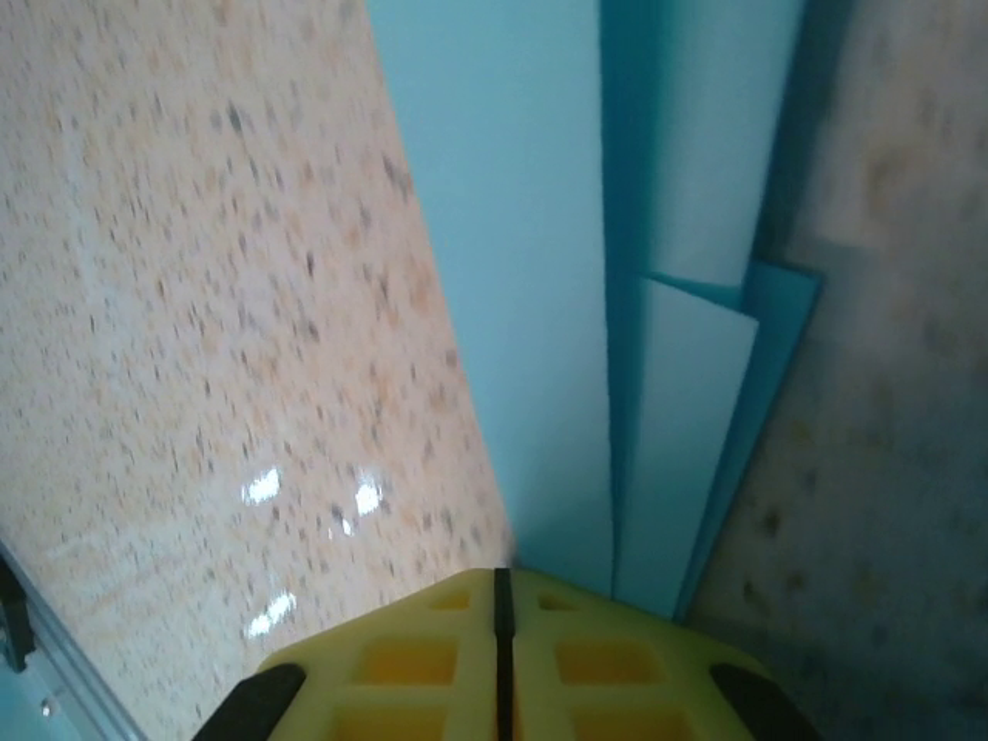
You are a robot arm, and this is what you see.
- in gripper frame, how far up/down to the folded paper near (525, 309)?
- 4.5 cm up
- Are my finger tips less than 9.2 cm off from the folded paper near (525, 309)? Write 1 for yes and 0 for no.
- 1
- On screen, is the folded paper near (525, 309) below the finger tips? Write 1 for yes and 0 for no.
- 0
